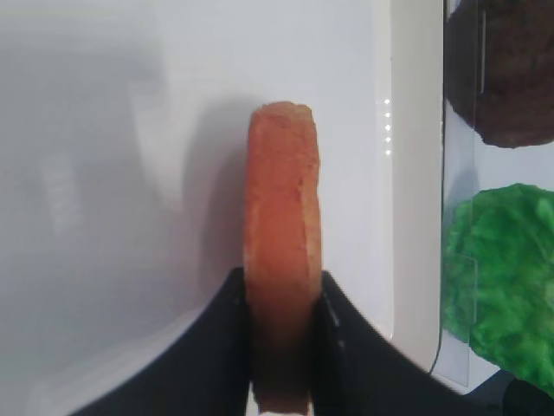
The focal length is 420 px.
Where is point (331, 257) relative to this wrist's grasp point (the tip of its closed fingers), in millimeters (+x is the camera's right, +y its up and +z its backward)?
(25, -5, -83)

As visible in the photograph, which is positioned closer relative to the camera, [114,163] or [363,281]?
[114,163]

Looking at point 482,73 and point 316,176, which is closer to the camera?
point 316,176

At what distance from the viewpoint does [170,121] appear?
0.499ft

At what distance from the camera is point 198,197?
0.530 ft

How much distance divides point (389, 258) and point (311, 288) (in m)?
0.15

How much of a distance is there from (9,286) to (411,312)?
19.4 cm

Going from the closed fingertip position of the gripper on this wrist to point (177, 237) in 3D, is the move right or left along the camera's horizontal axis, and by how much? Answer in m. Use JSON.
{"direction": "left", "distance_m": 0.039}

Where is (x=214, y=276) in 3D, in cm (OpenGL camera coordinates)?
(-2.6, -3.5, -17.0)

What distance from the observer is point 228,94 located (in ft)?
0.53

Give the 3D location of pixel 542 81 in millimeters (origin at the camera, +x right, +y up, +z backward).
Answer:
(117, 48, -189)

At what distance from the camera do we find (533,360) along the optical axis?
0.24 metres

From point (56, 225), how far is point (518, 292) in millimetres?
238

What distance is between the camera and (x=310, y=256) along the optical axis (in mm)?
92

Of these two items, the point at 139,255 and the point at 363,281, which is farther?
the point at 363,281

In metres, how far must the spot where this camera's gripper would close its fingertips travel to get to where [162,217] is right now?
0.06

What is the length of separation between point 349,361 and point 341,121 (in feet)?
0.45

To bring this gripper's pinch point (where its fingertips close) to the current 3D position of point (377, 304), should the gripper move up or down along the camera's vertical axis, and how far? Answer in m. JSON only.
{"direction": "down", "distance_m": 0.034}

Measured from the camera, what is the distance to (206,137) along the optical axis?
0.525 feet

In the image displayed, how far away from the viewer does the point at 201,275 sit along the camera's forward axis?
167mm

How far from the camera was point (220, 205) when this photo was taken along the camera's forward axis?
0.17 m

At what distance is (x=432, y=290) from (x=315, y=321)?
0.514 feet

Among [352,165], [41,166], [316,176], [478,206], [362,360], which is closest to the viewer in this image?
[362,360]

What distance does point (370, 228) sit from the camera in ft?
0.71

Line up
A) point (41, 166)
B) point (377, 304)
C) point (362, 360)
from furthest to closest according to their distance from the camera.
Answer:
point (377, 304)
point (41, 166)
point (362, 360)

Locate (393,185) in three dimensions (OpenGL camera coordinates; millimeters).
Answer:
(60, 2, -222)

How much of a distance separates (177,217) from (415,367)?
10.7 cm
